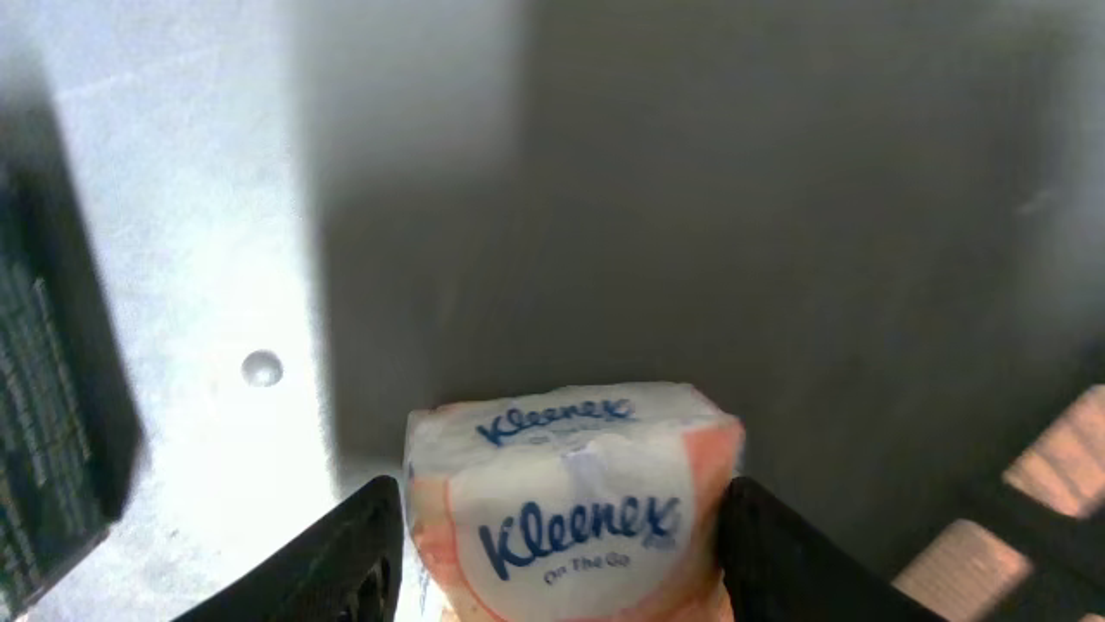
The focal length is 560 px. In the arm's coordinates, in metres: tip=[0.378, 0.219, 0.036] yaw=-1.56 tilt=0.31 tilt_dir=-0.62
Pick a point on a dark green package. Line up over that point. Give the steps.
Dark green package: pixel (52, 519)
Going straight down, the gripper lands at: (552, 510)
Gap right in the image ≈ -0.076 m
Gap up in the image ≈ 0.005 m
Image right, in the arm's axes = (cos(yaw), sin(yaw)) = (cos(-1.56), sin(-1.56)) = (0.011, -1.000)
Image up, in the arm's axes = (-sin(yaw), cos(yaw)) = (1.000, 0.011)
Move = gap right × image right + gap up × image up = -0.076 × (0.011, -1.000) + 0.005 × (1.000, 0.011) = (0.004, 0.076) m
Goal = tip + move = (0.378, 0.219) + (0.004, 0.076) = (0.382, 0.295) m
Length of the move = √(0.004² + 0.076²) = 0.076 m
Lined up before the move (within 0.02 m)? 0.076 ≥ 0.02, so no
